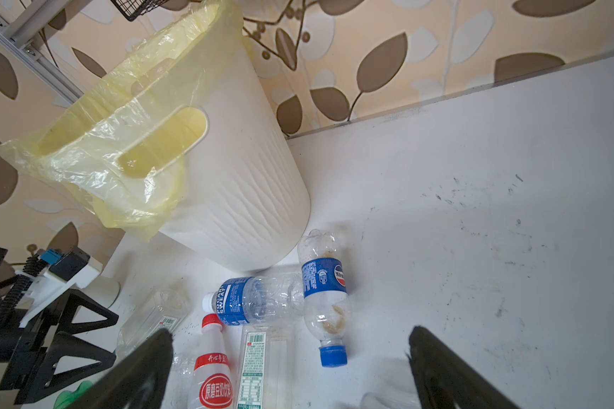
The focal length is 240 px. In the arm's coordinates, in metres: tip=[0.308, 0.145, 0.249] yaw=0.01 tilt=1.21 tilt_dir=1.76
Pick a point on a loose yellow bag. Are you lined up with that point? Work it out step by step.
Loose yellow bag: pixel (98, 146)
Spot straight below the gripper: (382, 397)
Error right in the picture ≈ -0.148 m
Error up in the picture ≈ 0.135 m
Picture right, in the arm's axes = (cos(yaw), sin(yaw)) = (cos(0.01), sin(0.01)) = (1.000, 0.010)
Picture up, in the arm's axes = (-sin(yaw), cos(yaw)) = (-0.010, 1.000)
Move = error right * picture right + error up * picture up = -0.148 * (1.000, 0.010) + 0.135 * (-0.010, 1.000) = (-0.149, 0.134) m
Target = tip + move = (0.308, 0.145) + (-0.149, 0.134) = (0.159, 0.279) m
Distance to move = sqrt((-0.149)^2 + 0.134^2) = 0.200 m
Lined up (within 0.02 m)? 0.200 >= 0.02, so no
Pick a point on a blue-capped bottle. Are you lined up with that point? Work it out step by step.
Blue-capped bottle: pixel (324, 293)
Spot straight below the gripper: (382, 397)
Error right in the picture ≈ -0.038 m
Error up in the picture ≈ 0.091 m
Picture right, in the arm's axes = (cos(yaw), sin(yaw)) = (cos(0.01), sin(0.01)) = (1.000, 0.010)
Picture up, in the arm's axes = (-sin(yaw), cos(yaw)) = (-0.010, 1.000)
Move = error right * picture right + error up * picture up = -0.038 * (1.000, 0.010) + 0.091 * (-0.010, 1.000) = (-0.039, 0.091) m
Target = tip + move = (0.308, 0.145) + (-0.039, 0.091) = (0.269, 0.236) m
Distance to move = sqrt((-0.039)^2 + 0.091^2) = 0.099 m
Lined up (within 0.02 m)? 0.099 >= 0.02, so no
